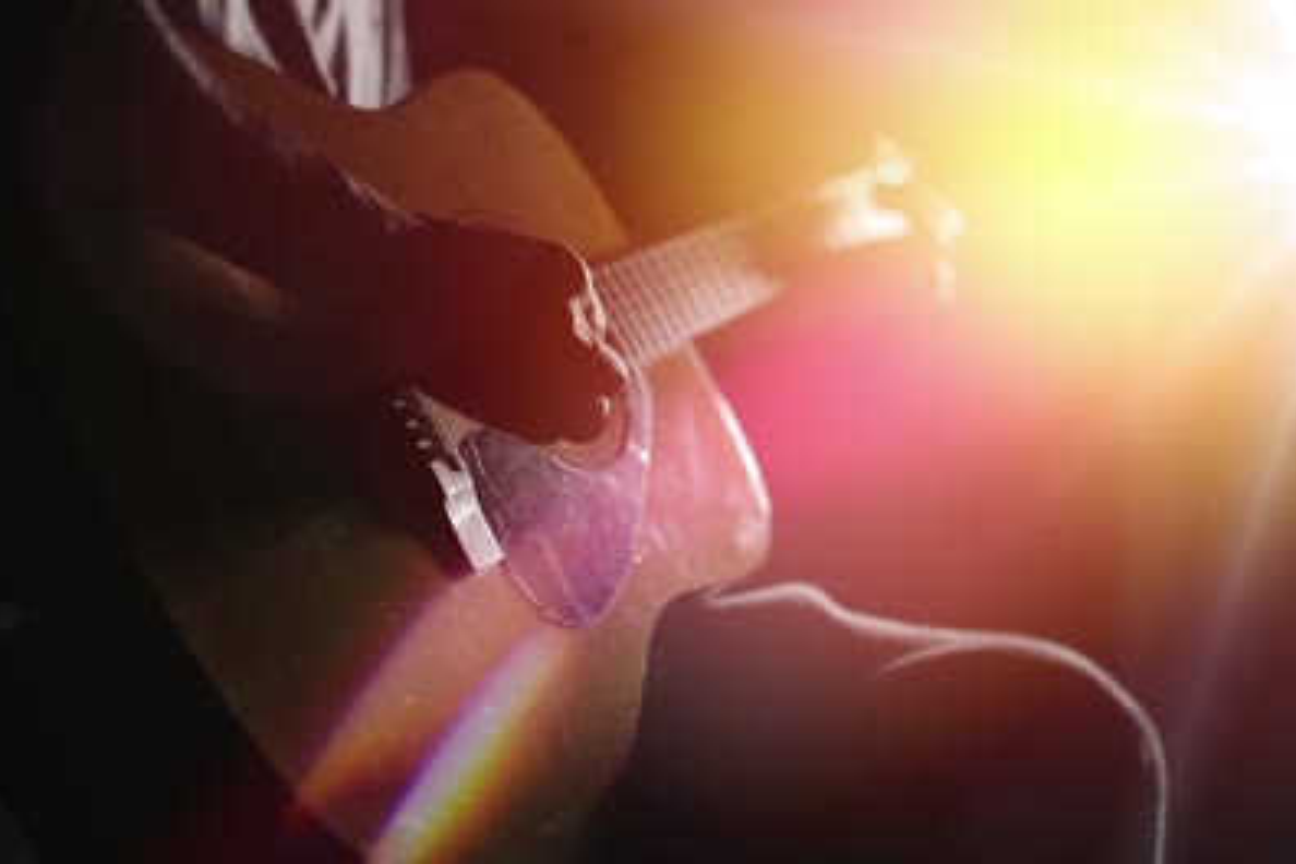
> What depth does the camera see the guitar bridge at? I need it in metres. Round it.
approximately 1.4m
> Say which is more distant from the camera: the spot at (918, 286) or the spot at (63, 155).
the spot at (918, 286)
> depth from camera for the spot at (855, 351)
I need it in metres. Round it.
approximately 2.1m
